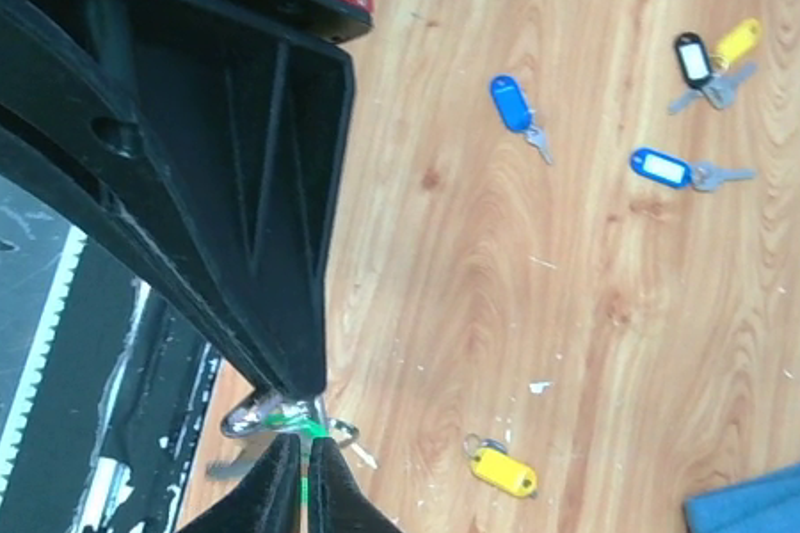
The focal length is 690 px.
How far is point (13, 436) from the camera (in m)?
0.477
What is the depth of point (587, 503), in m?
0.491
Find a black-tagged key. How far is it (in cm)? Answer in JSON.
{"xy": [690, 59], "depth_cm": 54.5}
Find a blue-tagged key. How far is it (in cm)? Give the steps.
Pixel: (509, 102)
Edges: (497, 75), (532, 147)
Apparent size = √((532 − 497)² + (147 − 75)²) = 80 px
Physical size ≈ 6.3 cm
Depth = focal length × physical size ÷ apparent size = 690 × 6.3 ÷ 80 = 54.3 cm
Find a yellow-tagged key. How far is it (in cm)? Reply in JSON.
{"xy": [738, 39], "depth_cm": 54.7}
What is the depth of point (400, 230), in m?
0.517
